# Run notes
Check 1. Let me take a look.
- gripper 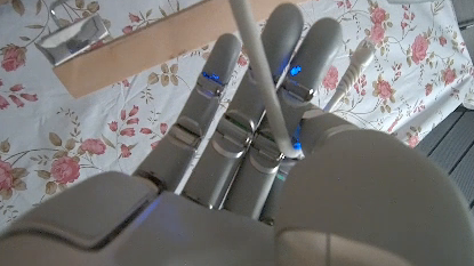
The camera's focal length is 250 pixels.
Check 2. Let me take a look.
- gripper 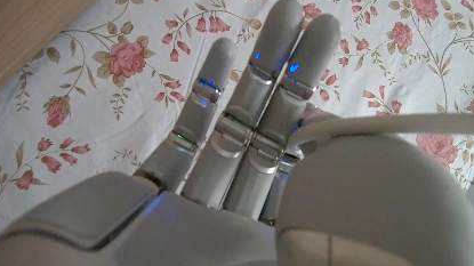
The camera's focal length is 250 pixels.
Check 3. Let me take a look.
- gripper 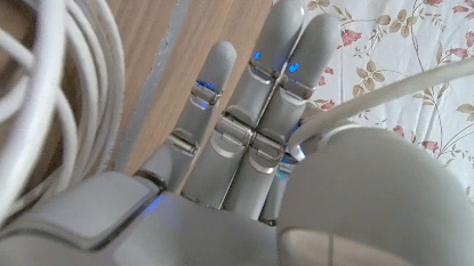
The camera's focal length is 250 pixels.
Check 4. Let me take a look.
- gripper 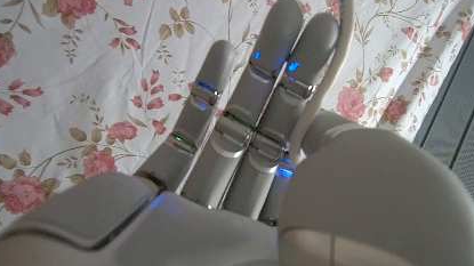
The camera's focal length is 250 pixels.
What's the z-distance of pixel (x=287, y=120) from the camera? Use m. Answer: ~0.114 m
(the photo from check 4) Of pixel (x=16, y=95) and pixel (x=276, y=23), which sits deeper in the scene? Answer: pixel (x=16, y=95)
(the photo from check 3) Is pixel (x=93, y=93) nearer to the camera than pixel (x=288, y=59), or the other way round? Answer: pixel (x=288, y=59)
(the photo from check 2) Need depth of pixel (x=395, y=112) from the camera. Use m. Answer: ~0.461 m
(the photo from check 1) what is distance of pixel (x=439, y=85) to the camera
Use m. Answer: ~0.884 m
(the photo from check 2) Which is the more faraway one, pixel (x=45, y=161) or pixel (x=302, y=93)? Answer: pixel (x=45, y=161)
